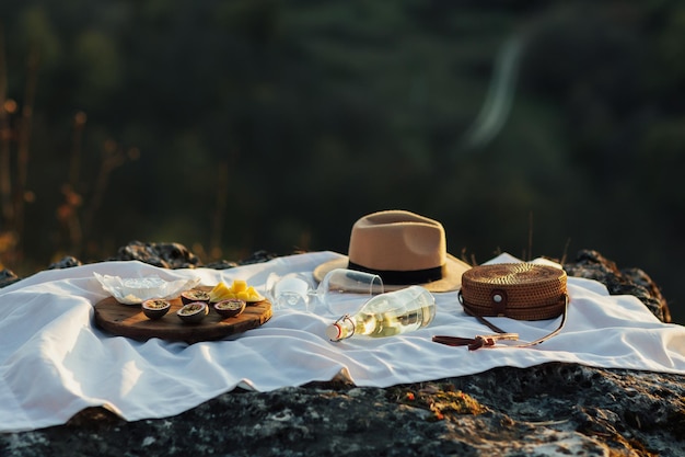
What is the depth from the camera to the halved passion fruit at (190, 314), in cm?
317.4
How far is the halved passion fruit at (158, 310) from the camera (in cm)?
322.3
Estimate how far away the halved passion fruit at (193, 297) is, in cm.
337.9
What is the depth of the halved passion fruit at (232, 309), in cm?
321.3
